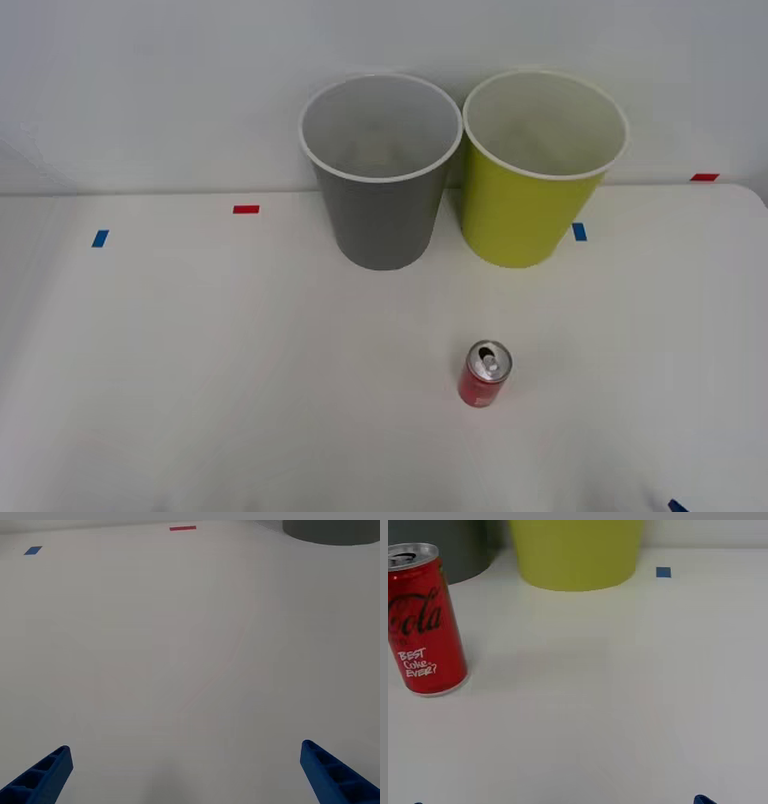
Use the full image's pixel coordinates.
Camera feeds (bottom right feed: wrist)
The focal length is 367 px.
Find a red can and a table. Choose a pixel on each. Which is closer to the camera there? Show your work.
Red can: pixel (415, 619), depth ≈ 24.2 cm
Table: pixel (581, 779), depth ≈ 21.8 cm
Compare the depths: 21.8 < 24.2
Answer: table
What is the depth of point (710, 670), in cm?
29.9
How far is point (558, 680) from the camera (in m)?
0.298
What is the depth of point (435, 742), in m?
0.247
